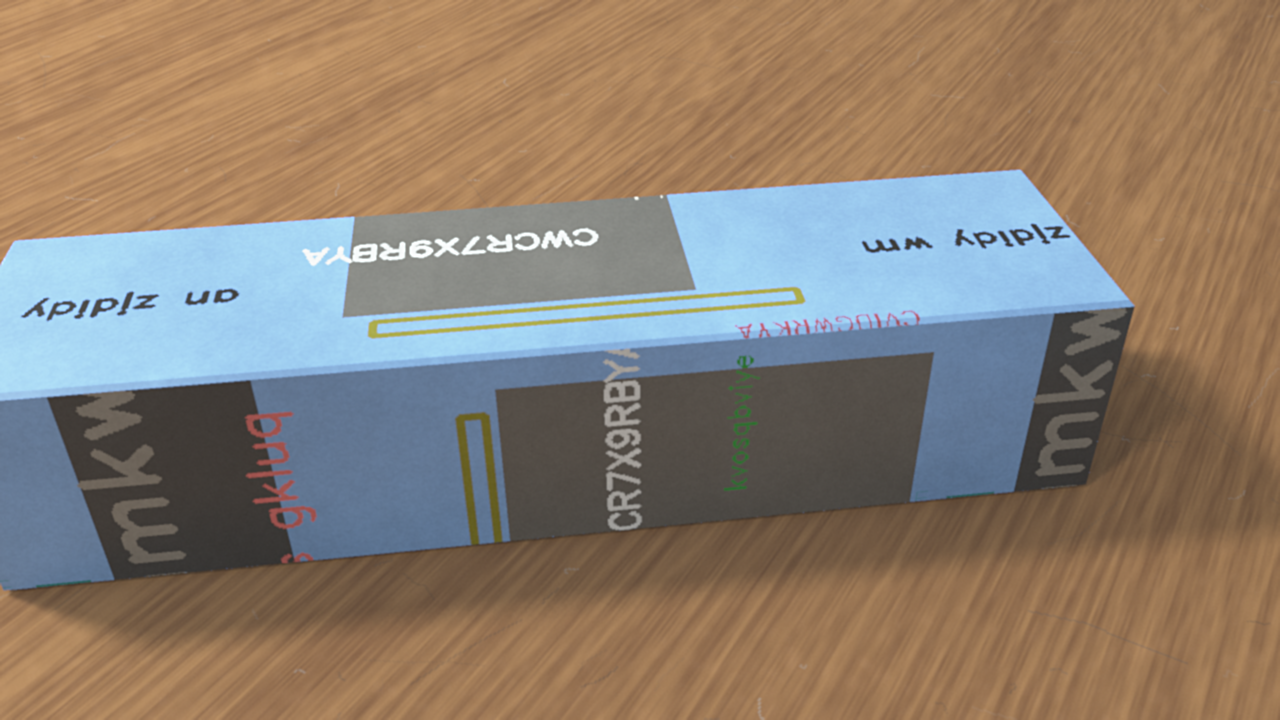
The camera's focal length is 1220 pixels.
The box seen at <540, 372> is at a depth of 7.2 inches.
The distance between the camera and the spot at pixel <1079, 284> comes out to 7.7 inches.
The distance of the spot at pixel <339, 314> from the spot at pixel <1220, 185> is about 8.9 inches.
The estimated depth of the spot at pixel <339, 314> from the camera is 7.5 inches.
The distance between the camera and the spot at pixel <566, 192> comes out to 12.0 inches.
